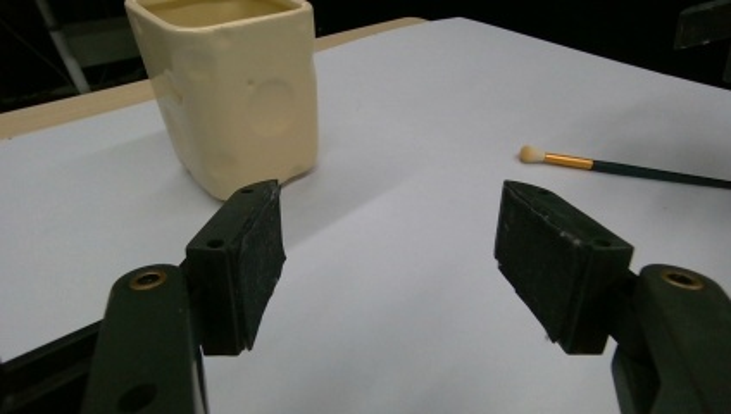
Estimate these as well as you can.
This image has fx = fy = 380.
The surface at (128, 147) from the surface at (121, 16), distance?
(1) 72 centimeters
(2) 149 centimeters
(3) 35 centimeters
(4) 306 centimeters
(2)
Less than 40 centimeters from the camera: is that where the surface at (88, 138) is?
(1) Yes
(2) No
(1)
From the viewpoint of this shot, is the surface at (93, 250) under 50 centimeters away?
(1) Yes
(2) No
(1)
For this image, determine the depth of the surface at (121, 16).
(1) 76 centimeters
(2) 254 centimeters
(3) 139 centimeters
(3)
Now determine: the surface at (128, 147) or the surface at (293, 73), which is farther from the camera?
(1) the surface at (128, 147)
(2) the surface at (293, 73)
(1)
